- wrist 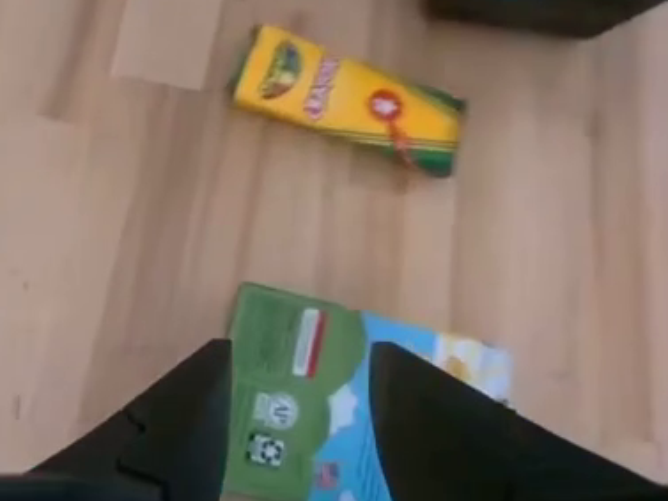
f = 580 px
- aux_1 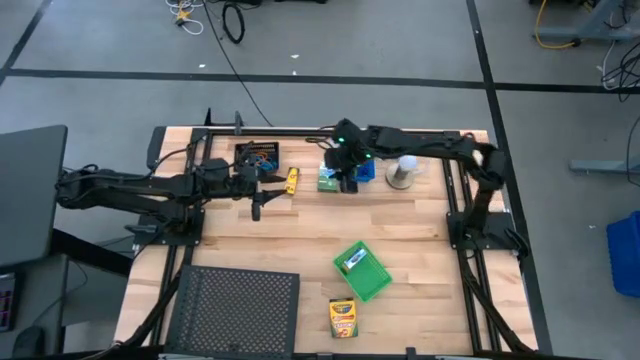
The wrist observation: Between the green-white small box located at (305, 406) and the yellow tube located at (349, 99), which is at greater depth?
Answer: the yellow tube
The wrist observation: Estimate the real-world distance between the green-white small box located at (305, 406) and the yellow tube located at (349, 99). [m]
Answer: 0.130m
